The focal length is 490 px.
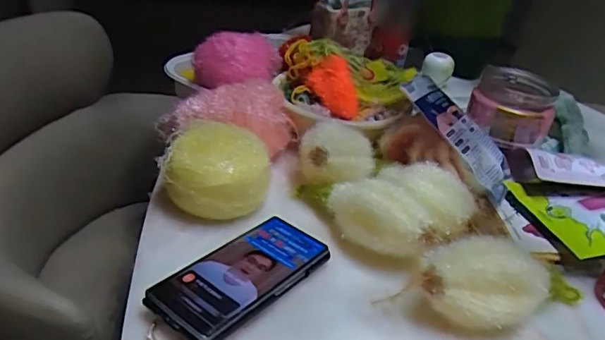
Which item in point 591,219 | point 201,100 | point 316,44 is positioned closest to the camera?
point 591,219

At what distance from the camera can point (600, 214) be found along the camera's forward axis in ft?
1.767

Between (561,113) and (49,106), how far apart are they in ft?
2.881

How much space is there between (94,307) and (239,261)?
1.441ft

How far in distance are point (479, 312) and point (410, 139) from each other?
0.866ft

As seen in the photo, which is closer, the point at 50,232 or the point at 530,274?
the point at 530,274

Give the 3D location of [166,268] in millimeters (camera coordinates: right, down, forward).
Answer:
(-121, 87, 437)

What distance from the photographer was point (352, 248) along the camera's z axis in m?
0.492

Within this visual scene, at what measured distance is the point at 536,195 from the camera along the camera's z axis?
0.586 metres

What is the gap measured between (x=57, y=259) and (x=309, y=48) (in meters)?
0.578

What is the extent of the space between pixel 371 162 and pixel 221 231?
193mm

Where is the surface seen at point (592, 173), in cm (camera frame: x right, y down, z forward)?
(34.0, 0.4, 57.9)

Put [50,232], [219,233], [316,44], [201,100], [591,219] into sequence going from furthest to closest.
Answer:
1. [50,232]
2. [316,44]
3. [201,100]
4. [591,219]
5. [219,233]

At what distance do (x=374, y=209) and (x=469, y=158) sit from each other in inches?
6.13

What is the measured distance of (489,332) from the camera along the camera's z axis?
0.421m

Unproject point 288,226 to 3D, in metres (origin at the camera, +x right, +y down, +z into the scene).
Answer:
(-0.015, 0.058, 0.500)

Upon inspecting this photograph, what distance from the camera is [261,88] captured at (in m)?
0.595

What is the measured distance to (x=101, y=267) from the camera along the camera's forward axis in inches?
32.75

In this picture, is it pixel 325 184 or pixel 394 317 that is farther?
pixel 325 184

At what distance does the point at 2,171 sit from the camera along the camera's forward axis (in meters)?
0.836

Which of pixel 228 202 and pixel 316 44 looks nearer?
pixel 228 202

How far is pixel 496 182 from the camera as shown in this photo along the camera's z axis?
0.568 metres

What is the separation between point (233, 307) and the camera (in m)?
0.397
